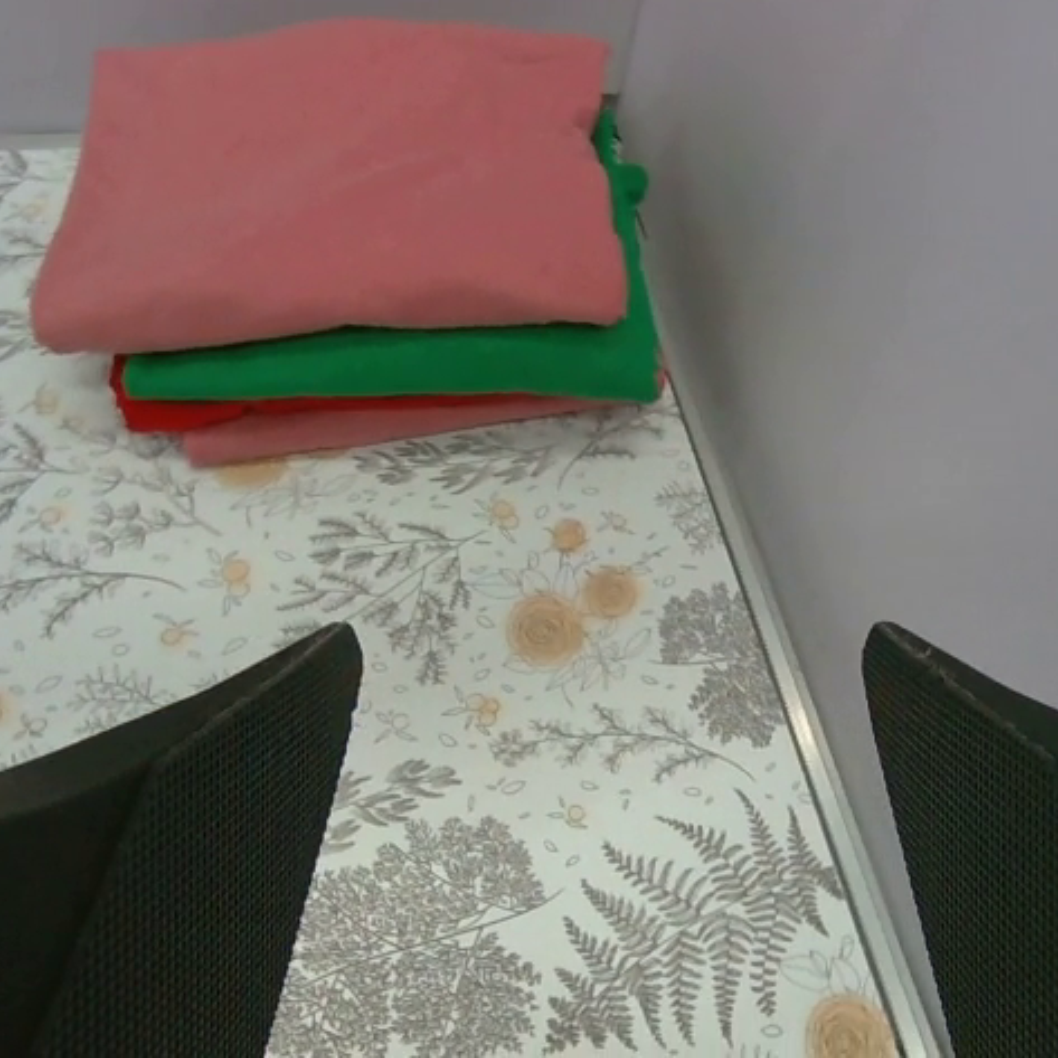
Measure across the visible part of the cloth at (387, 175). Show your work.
True span ≈ 25.5 cm
Edges: (69, 195), (599, 163)
Apparent span = √((599 - 69)² + (195 - 163)²) = 531 px
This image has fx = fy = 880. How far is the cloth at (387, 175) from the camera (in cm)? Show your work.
Depth = focal length × true span / apparent span = 880 × 25.5 / 531 = 42.3 cm
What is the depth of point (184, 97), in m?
0.447
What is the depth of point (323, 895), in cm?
38.1
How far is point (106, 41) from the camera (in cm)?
51.5
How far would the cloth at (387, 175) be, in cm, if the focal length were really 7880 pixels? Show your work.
Depth = focal length × true span / apparent span = 7880 × 25.5 / 531 = 378.4 cm
